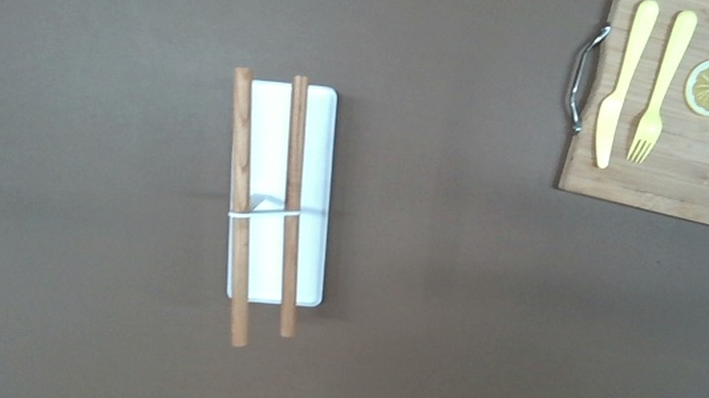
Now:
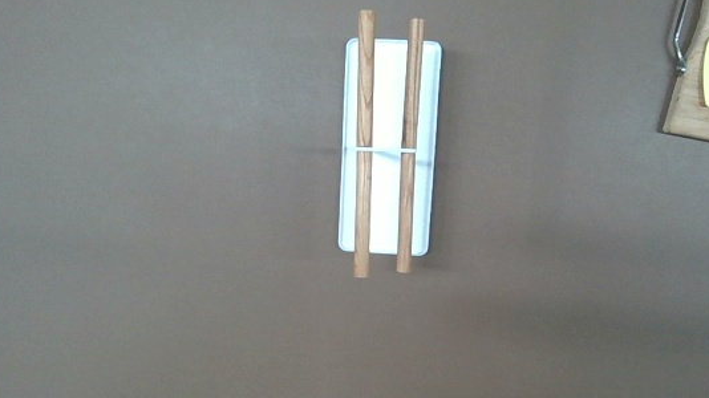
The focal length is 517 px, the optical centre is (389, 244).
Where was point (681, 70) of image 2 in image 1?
[576, 130]
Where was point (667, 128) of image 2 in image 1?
[562, 185]
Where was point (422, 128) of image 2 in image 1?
[313, 180]
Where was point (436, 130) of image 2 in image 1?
[331, 178]
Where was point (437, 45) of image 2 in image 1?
[331, 90]
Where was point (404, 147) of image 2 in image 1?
[287, 210]
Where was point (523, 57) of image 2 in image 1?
[422, 107]
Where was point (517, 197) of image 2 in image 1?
[413, 248]
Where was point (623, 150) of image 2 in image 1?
[519, 205]
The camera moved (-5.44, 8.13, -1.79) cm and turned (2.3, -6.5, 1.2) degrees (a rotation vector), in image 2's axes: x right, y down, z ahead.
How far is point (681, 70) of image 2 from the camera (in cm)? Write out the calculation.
In image 1: (576, 130)
Lens distortion: small
With the camera's turn undone = (576, 130) rotated by (-2.3, 6.5, -1.2) degrees = (641, 142)
Disparity in y = 142 - 70 = 72 px
Pixels from centre = 142 - 244 = -102 px
Depth = (focal length × move down - pixels from centre × move ahead) / disparity = (517 × 8.13 - (-102) × (-1.79)) / 72 = (4203.21 - 182.58) / 72 = 4020.63 / 72 = 55.8 cm
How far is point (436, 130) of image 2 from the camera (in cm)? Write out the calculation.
In image 1: (331, 178)
Lens distortion: small
With the camera's turn undone = (331, 178) rotated by (-2.3, 6.5, -1.2) degrees = (389, 200)
Disparity in y = 200 - 130 = 70 px
Pixels from centre = 200 - 244 = -44 px
Depth = (focal length × move down - pixels from centre × move ahead) / disparity = (517 × 8.13 - (-44) × (-1.79)) / 70 = (4203.21 - 78.76) / 70 = 4124.45 / 70 = 58.9 cm
